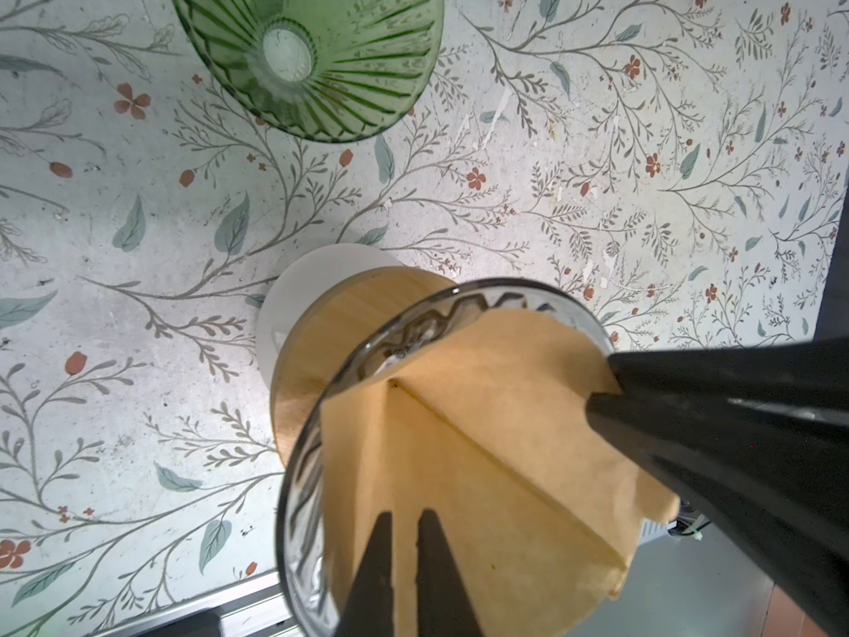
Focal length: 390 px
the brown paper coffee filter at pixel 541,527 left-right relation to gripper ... Right.
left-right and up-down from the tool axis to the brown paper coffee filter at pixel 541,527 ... 0.046 m right / 0.029 m down.
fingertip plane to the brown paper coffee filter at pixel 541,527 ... 0.023 m.
